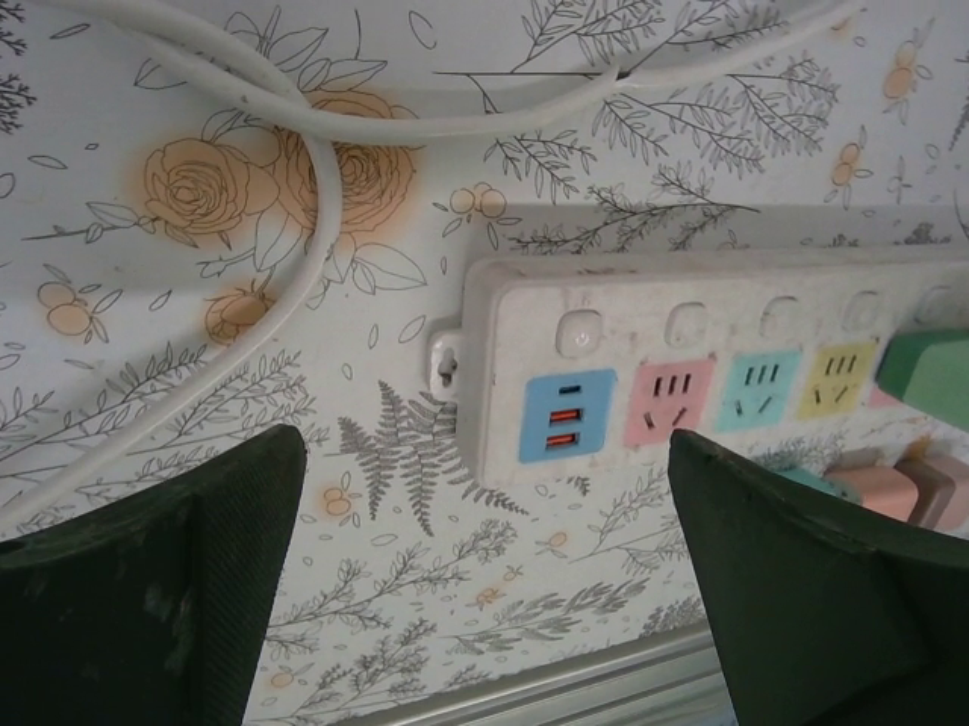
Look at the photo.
Q: The green plug near (924, 371) would end up on which side, right or left, if the picture were turned through 180°?
A: Left
Q: Which direction word would guide someone correctly about where the white power strip near (586, 356) is relative to the green plug near (924, 371), right or left?
A: Left
